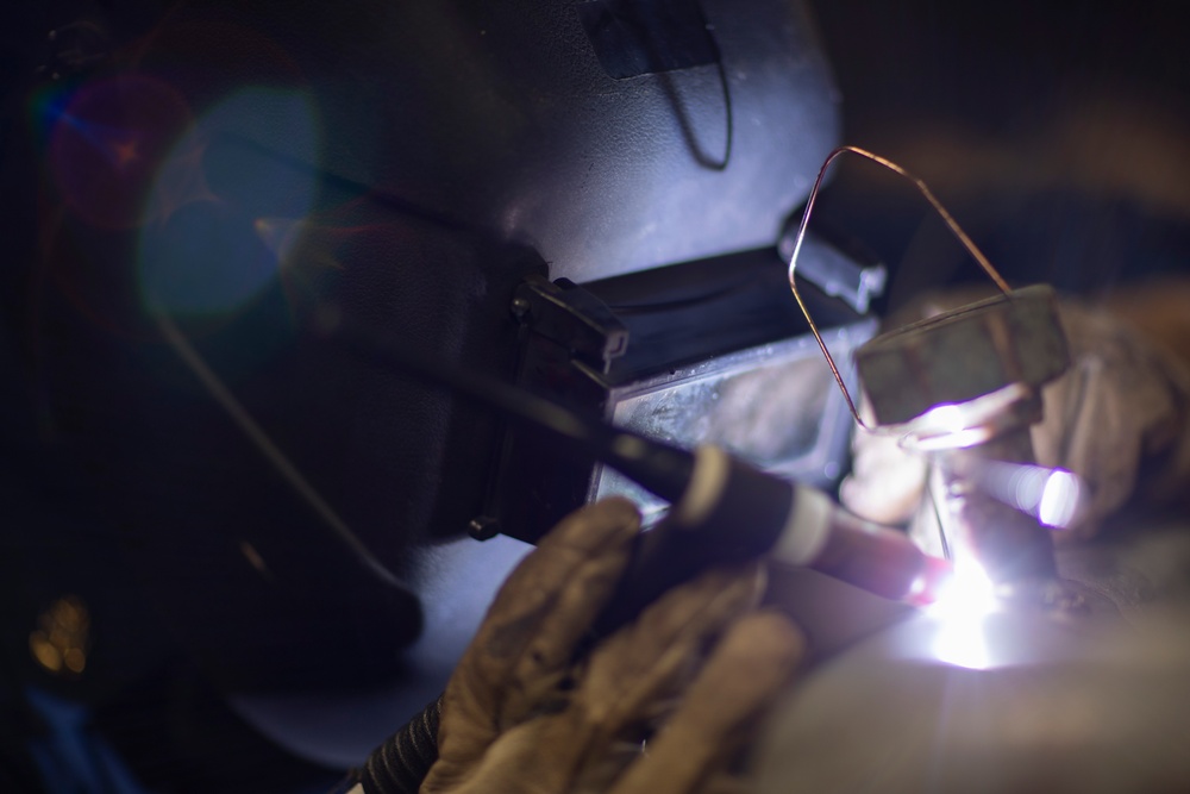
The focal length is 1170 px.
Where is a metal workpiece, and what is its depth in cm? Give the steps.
Location: (965, 354)
Opposite edges: (865, 387), (1060, 323)
Span in the image = sqrt((1060 - 865)^2 + (387 - 323)^2) = 205 px
True span ≈ 6.9 cm
Distance = focal length * true span / span in the image = 1170 * 6.9 / 205 = 39.4 cm
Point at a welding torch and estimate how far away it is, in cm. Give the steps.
Location: (695, 498)
Opposite edges: (329, 336), (928, 598)
Span in the image = sqrt((928 - 329)^2 + (598 - 336)^2) = 654 px
True span ≈ 18.9 cm
Distance = focal length * true span / span in the image = 1170 * 18.9 / 654 = 33.8 cm
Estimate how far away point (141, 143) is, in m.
0.39
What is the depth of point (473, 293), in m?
0.41
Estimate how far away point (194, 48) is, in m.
0.37
